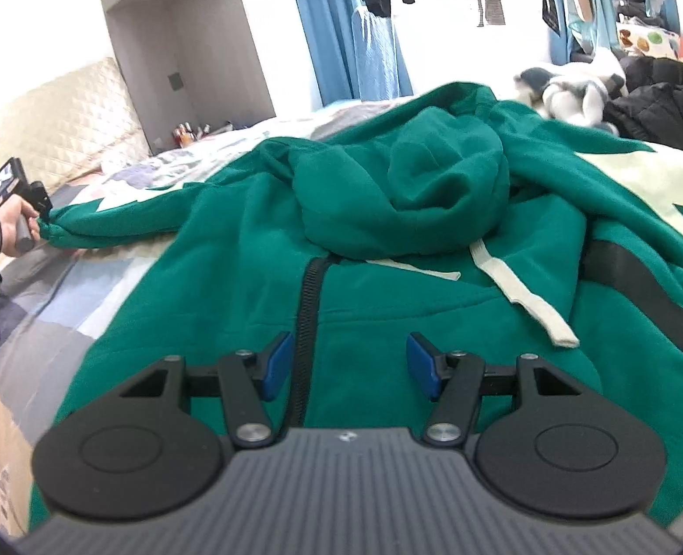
> Going by depth from the camera, is the spot at pixel (583, 314) the nearer one relative to the spot at pixel (349, 288)?
Yes
> How much further from the camera does the spot at pixel (140, 284) appear to be than the spot at pixel (516, 344)? Roughly is fine.
147 mm
> Who is nearer to the camera, the spot at pixel (536, 179) or the spot at pixel (485, 296)?
The spot at pixel (485, 296)
> What's the camera depth reading for the spot at pixel (324, 278)? Roughly is fine.
213 mm
> what is distance between the spot at pixel (583, 314) and the spot at pixel (516, 344)
Roughly is fine.
51 mm
> Estimate the distance that separates the spot at pixel (349, 288) and the spot at pixel (140, 284). Roughly is fine.
223 mm
